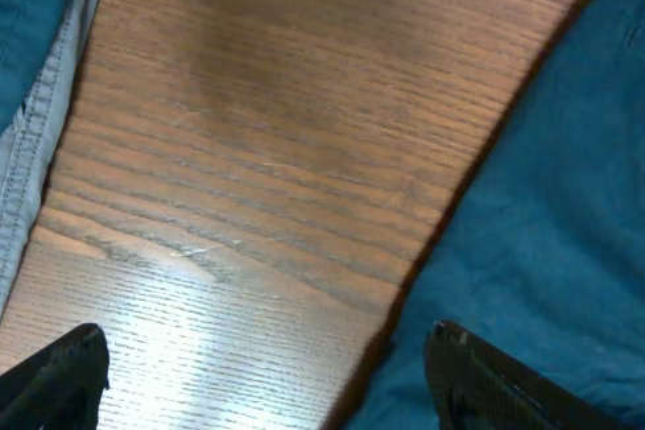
What is the depth gap between the gripper fingertips and the navy cloth at <555, 269>, along the approach direction only? Use millimetres.
Answer: Roughly 133 millimeters.
What direction, left or right, puts the gripper in line with the navy cloth at <555, 269>?
Answer: Right.
